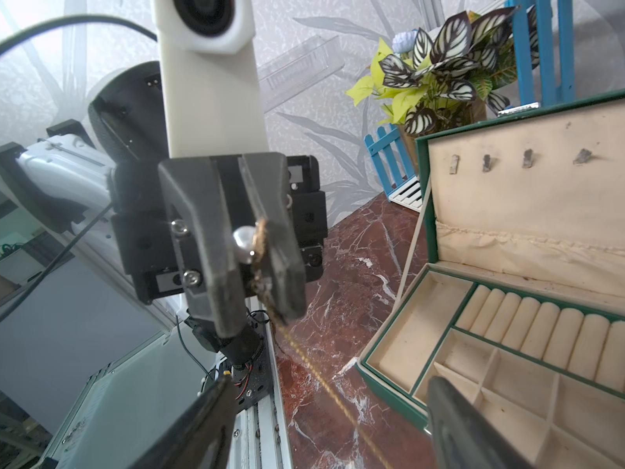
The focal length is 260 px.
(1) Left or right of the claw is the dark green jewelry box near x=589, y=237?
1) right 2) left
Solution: 1)
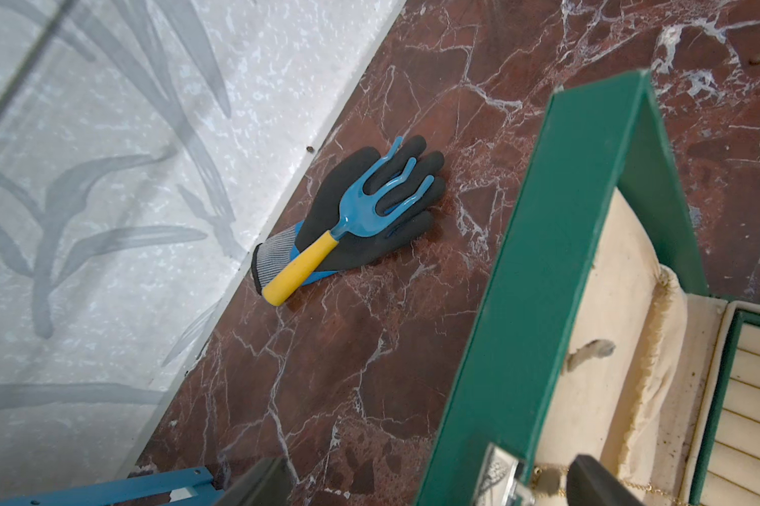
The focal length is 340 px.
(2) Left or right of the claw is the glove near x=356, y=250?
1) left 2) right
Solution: 1)
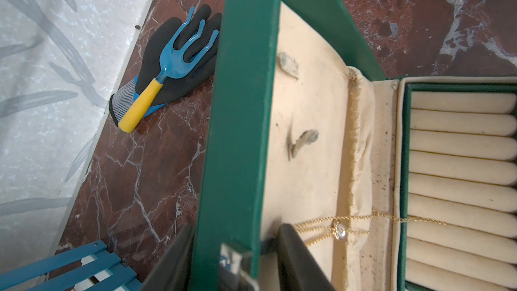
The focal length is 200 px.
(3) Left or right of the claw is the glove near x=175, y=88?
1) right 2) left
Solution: 2)
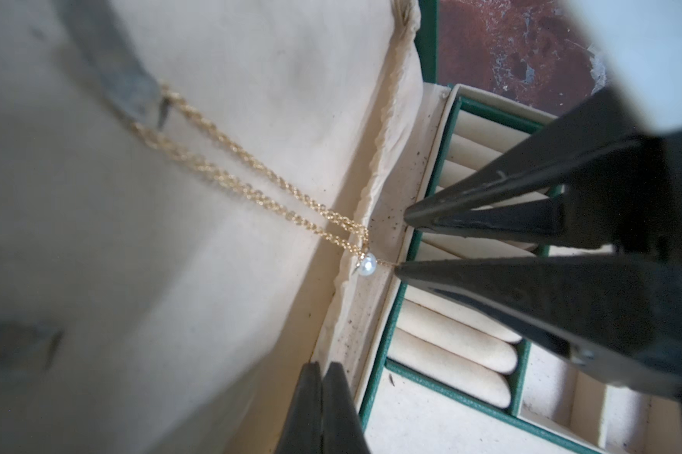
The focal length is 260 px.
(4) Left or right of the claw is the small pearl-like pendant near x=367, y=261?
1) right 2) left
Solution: 1)
